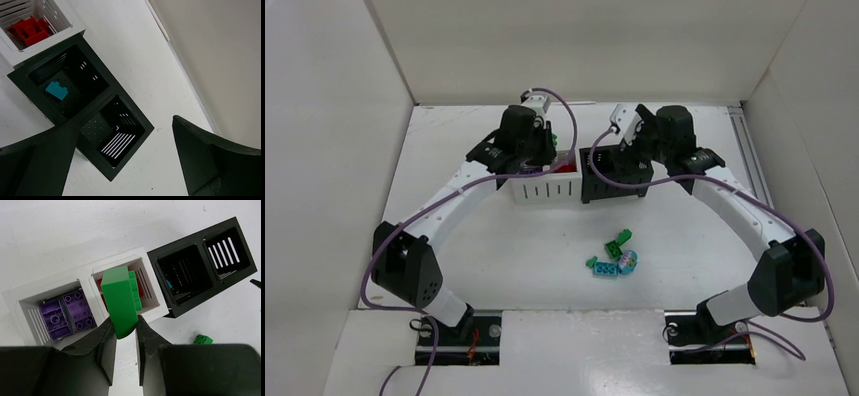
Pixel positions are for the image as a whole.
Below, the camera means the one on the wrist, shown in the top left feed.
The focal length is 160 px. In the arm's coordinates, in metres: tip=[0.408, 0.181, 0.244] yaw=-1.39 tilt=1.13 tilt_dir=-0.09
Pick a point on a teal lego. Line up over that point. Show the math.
Teal lego: pixel (56, 90)
Spot straight below the gripper: (77, 125)
Error right in the picture ≈ -0.049 m
Error up in the picture ≈ 0.057 m
Picture right, in the arm's axes = (cos(yaw), sin(yaw)) = (cos(-1.39), sin(-1.39)) = (0.180, -0.984)
Picture up, in the arm's axes = (-sin(yaw), cos(yaw)) = (0.984, 0.180)
Move = error right · picture right + error up · picture up = -0.049 · (0.180, -0.984) + 0.057 · (0.984, 0.180) = (0.047, 0.058) m
Target = tip + move = (0.408, 0.181) + (0.047, 0.058) = (0.455, 0.239) m
Distance to move = √(0.047² + 0.058²) = 0.075 m
Lined up to begin with (within 0.02 m)? 0.075 ≥ 0.02, so no
